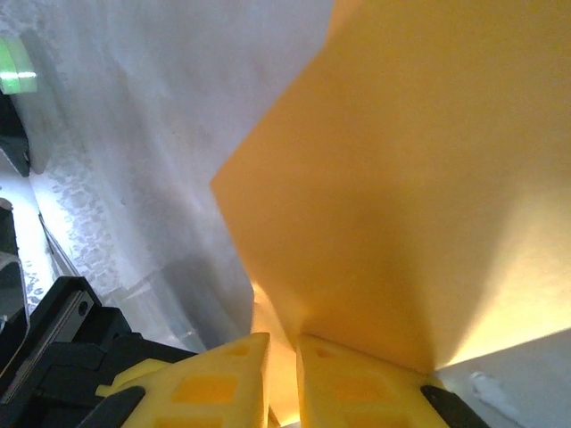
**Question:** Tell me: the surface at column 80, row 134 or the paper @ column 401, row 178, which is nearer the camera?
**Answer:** The paper @ column 401, row 178 is closer to the camera.

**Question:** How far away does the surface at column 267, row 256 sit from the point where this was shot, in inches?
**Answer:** Maybe 3.5 in.

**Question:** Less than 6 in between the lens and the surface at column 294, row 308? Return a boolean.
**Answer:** true

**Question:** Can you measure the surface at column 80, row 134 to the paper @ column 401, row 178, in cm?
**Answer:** About 21.2 cm, straight-line.

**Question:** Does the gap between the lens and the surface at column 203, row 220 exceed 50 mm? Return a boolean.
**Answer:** true

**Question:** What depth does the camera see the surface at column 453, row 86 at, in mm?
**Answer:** 48 mm.

